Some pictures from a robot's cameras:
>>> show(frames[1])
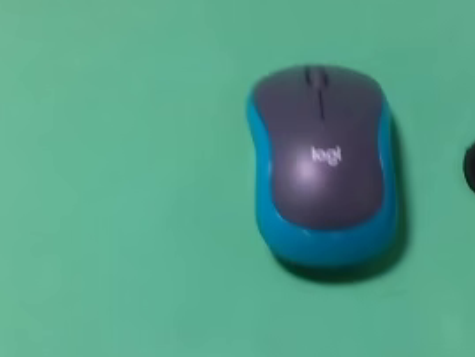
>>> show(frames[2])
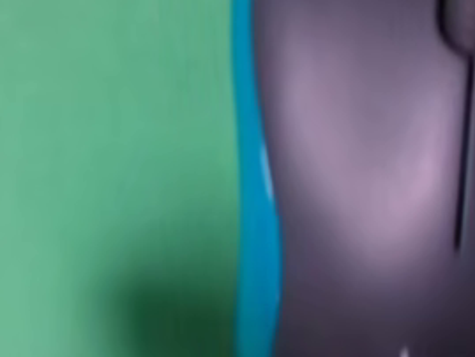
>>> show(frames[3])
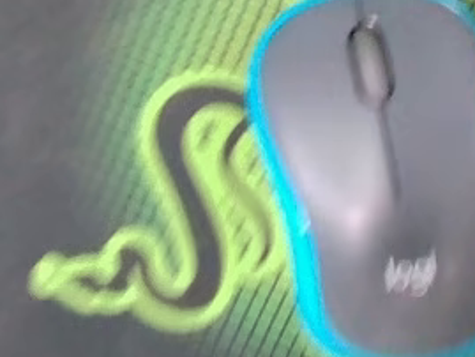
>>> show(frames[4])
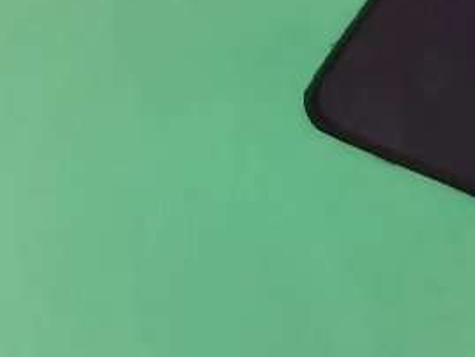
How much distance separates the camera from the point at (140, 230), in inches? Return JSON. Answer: {"estimate_in": 16.2}
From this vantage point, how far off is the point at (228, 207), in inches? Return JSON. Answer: {"estimate_in": 16.3}
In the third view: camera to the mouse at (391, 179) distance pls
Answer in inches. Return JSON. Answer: {"estimate_in": 9.3}
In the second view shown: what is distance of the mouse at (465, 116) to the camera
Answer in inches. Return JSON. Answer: {"estimate_in": 4.9}
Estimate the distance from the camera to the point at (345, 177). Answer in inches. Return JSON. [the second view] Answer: {"estimate_in": 5.0}
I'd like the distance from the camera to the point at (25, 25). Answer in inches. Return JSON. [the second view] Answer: {"estimate_in": 6.3}
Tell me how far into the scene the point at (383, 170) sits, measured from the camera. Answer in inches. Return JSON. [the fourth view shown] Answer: {"estimate_in": 16.3}
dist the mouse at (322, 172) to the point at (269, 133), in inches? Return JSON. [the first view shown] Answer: {"estimate_in": 1.2}
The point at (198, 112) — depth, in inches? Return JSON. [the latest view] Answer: {"estimate_in": 17.3}
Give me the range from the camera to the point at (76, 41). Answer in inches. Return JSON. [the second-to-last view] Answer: {"estimate_in": 10.6}
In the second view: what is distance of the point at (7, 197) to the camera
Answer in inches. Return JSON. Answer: {"estimate_in": 6.7}
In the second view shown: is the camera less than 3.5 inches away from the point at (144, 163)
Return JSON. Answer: {"estimate": false}
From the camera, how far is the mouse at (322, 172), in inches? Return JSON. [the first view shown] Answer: {"estimate_in": 15.8}
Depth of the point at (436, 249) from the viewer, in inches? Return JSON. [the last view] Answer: {"estimate_in": 15.5}
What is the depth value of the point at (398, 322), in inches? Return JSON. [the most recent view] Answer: {"estimate_in": 15.0}
